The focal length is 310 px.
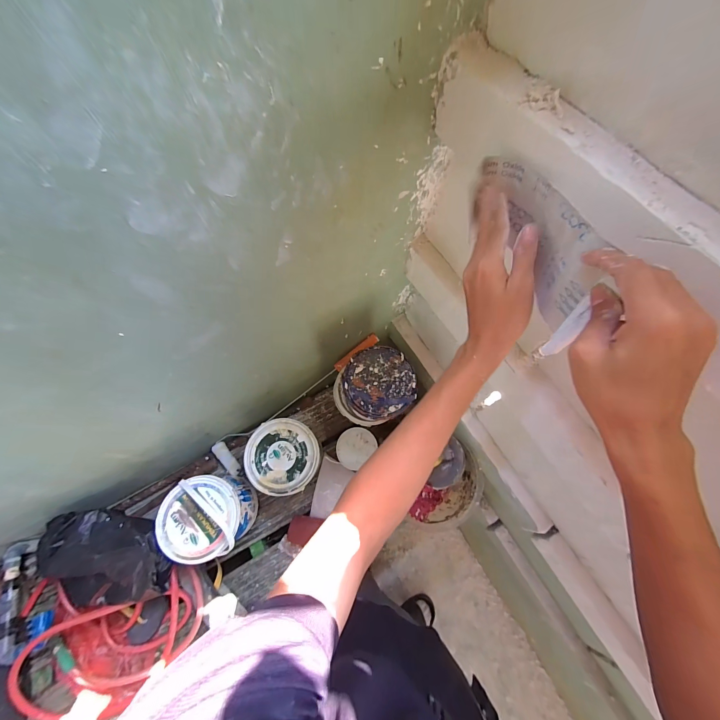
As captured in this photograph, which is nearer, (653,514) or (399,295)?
(653,514)

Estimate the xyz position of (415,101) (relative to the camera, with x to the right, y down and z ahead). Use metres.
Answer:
(0.065, -0.299, 0.362)

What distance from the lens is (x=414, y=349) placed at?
2.654 feet

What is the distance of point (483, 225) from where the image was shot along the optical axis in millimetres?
341

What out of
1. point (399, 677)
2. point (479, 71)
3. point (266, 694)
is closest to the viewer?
point (266, 694)

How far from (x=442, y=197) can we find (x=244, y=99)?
0.330 meters

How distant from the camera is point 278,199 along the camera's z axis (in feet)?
1.242

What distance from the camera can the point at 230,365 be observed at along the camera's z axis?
0.629 meters

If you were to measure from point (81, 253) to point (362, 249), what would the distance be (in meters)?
0.371

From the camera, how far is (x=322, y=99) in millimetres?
308

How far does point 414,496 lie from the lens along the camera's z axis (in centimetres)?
34.8

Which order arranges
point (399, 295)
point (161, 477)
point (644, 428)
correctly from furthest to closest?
point (161, 477) → point (399, 295) → point (644, 428)

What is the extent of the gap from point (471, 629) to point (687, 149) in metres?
1.560

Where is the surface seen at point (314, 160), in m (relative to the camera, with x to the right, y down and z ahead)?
(-0.053, -0.229, 0.360)

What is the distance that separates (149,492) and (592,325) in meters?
1.086

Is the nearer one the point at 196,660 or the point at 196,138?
the point at 196,660

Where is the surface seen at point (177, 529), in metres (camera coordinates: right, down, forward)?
(-0.408, 0.378, 0.699)

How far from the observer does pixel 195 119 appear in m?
0.271

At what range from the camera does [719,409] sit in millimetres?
268

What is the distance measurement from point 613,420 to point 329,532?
0.267m

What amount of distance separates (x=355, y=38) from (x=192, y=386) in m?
0.575

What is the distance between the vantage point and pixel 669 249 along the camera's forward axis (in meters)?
0.244

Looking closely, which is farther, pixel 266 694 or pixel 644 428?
pixel 644 428
